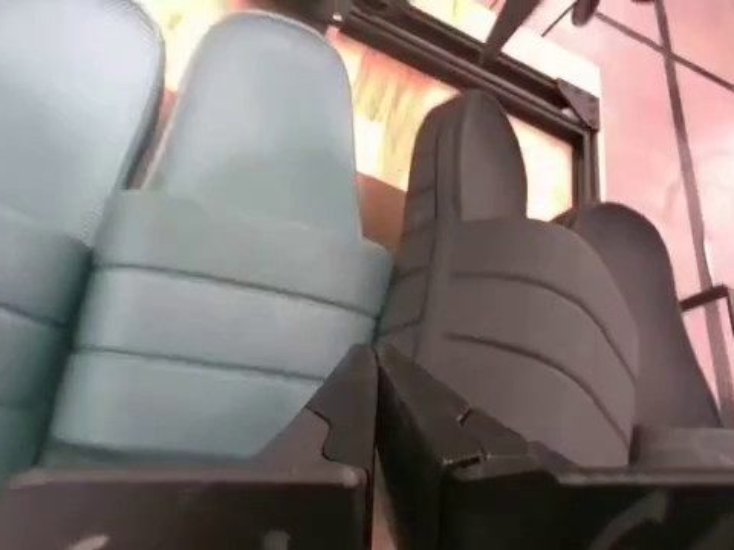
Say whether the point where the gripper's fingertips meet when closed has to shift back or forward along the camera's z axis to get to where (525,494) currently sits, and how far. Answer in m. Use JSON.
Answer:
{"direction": "back", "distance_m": 0.067}

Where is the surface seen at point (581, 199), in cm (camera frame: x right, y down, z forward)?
(22.5, -8.0, 54.3)

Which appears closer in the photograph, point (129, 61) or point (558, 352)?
point (558, 352)

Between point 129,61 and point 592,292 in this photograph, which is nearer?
point 592,292

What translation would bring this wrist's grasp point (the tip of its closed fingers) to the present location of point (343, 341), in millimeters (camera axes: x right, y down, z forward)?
(-8, 0, 34)

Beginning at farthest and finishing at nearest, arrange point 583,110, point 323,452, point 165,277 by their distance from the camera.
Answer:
point 583,110 → point 165,277 → point 323,452

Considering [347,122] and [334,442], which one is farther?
[347,122]

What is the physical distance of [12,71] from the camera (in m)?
0.168

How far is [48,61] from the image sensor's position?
0.577 feet

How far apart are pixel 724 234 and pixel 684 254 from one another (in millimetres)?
327

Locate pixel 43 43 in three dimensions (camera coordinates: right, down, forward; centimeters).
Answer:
(-12.3, -8.9, 17.8)

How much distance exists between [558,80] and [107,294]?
2.012ft

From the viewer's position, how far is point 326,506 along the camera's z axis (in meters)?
0.035

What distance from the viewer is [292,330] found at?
5.39 inches

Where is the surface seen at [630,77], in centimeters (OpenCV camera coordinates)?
(128.6, -97.1, 253.1)

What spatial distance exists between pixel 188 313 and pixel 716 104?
334.3 centimetres

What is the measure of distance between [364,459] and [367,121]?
0.456m

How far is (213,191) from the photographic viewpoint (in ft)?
0.584

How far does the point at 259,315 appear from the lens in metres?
0.135

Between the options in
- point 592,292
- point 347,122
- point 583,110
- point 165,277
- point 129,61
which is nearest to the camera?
point 165,277

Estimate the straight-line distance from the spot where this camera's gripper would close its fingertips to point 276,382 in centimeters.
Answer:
3.4

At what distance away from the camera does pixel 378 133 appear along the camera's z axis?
481mm

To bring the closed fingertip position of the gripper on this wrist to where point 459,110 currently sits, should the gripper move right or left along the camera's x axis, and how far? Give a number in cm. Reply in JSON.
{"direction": "right", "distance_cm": 3.9}

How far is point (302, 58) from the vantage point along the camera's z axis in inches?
9.02

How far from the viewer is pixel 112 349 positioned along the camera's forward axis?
12.1cm

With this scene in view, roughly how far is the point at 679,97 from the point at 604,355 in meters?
3.051

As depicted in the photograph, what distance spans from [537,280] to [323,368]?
65mm
